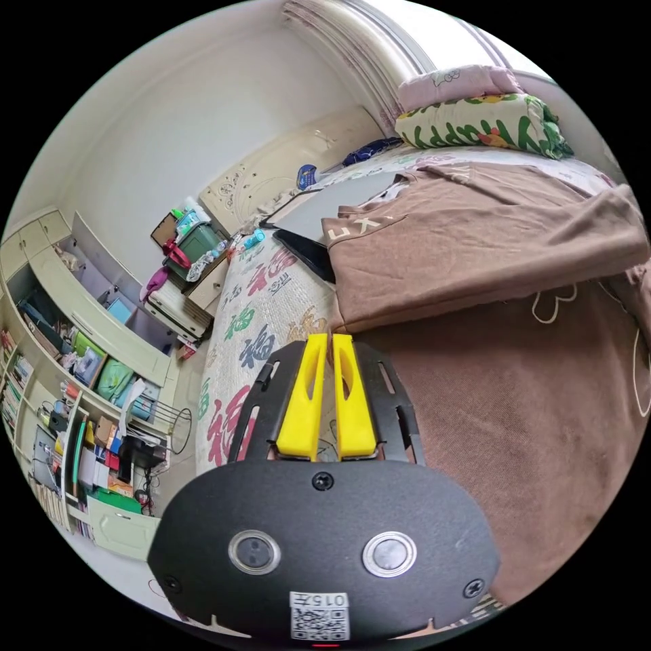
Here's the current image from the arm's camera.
sensor-to-surface at (336, 205) distance (cm)	64.5
range to the surface at (218, 401) (cm)	32.4
the surface at (302, 266) depth from viewpoint (cm)	45.2
estimated depth of the surface at (293, 307) (cm)	36.1
the surface at (208, 415) z-depth (cm)	31.6
